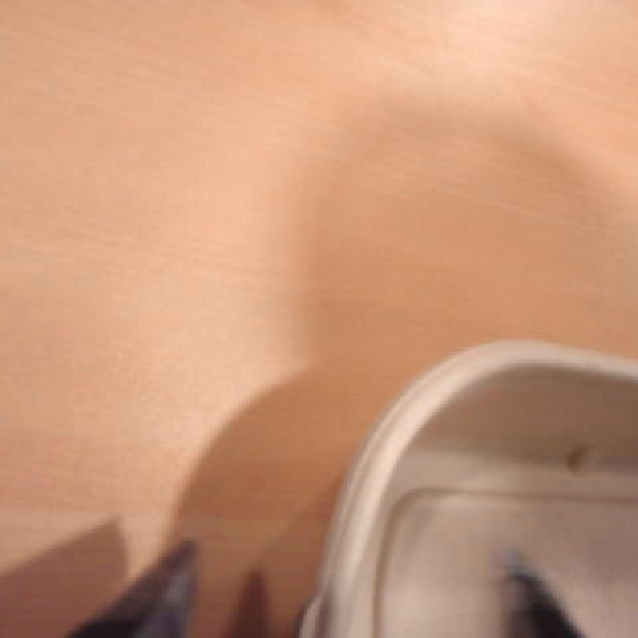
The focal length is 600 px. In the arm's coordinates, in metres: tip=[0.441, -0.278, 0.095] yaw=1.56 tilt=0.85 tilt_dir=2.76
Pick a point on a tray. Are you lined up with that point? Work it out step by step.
Tray: pixel (553, 533)
Going straight down, the gripper lands at: (274, 534)
Gap right in the image ≈ 0.075 m
Gap up in the image ≈ 0.001 m
Image right, in the arm's axes = (cos(yaw), sin(yaw)) = (cos(1.56), sin(1.56)) = (0.011, 1.000)
Image up, in the arm's axes = (-sin(yaw), cos(yaw)) = (-1.000, 0.011)
Move = gap right × image right + gap up × image up = 0.075 × (0.011, 1.000) + 0.001 × (-1.000, 0.011) = (0.000, 0.075) m
Goal = tip + move = (0.441, -0.278) + (0.000, 0.075) = (0.441, -0.203) m
Distance to move = √(0.000² + 0.075²) = 0.075 m
Lined up (within 0.02 m)? 0.075 ≥ 0.02, so no
